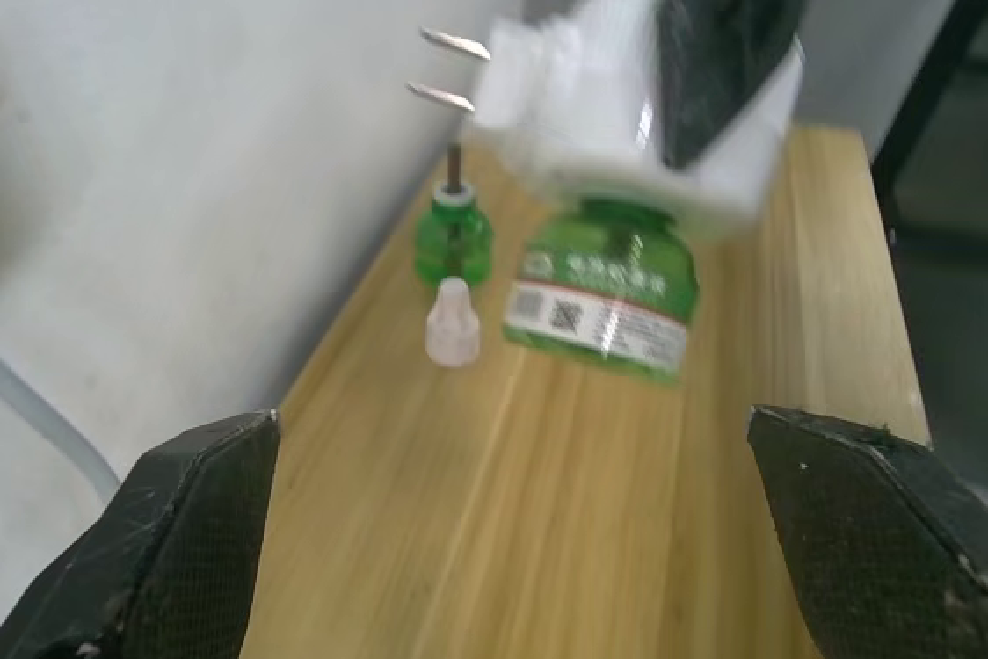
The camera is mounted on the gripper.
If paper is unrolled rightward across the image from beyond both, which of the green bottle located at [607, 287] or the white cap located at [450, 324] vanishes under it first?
the white cap

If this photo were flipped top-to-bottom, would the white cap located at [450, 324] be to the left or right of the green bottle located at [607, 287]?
left

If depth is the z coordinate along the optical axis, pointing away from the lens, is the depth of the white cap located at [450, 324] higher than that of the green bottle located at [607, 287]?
yes

